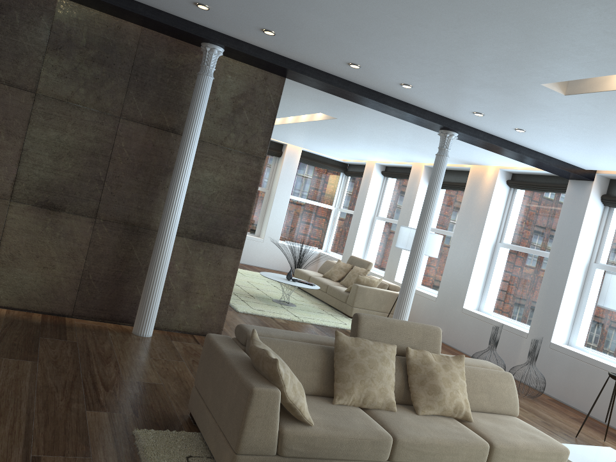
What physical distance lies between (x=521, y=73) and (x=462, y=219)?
5.54 metres

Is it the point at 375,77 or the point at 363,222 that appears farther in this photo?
the point at 363,222

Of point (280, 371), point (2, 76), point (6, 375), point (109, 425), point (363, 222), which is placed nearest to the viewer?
point (280, 371)

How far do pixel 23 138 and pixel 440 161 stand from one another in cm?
443

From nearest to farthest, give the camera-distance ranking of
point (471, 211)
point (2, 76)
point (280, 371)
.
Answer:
point (280, 371), point (2, 76), point (471, 211)

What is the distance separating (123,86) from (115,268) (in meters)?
1.77

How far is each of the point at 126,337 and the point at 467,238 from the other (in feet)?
20.0

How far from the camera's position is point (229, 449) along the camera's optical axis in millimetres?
3110

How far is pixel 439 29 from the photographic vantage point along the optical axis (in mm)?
3868

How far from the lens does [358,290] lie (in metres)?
9.46

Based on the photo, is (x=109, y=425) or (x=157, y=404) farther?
(x=157, y=404)

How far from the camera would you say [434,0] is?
343 cm

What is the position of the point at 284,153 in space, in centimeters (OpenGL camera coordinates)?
(-55, 183, -1343)

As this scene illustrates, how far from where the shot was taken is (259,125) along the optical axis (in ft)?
19.7

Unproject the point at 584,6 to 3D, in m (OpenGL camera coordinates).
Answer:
(1.48, 1.20, -3.04)

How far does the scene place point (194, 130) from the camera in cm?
545

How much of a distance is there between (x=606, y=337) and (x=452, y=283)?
272 centimetres

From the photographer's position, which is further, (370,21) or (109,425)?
(370,21)

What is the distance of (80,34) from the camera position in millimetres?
5203

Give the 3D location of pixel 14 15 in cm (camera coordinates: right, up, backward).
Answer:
(-259, 190, -497)

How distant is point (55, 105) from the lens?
5.20 m

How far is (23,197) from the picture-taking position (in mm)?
5193

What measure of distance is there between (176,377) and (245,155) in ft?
8.11
